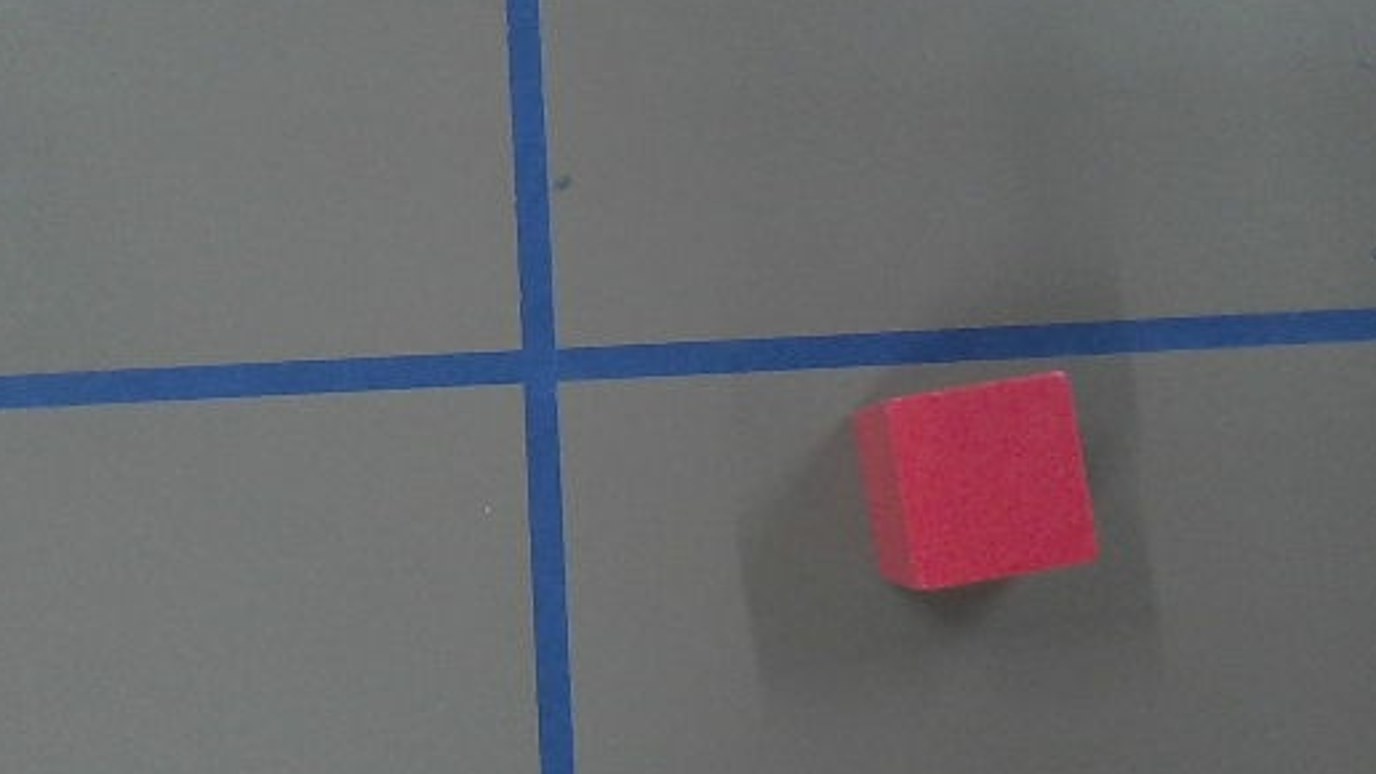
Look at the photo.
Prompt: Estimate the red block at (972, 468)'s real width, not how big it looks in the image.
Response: Best guess: 5.8 cm.

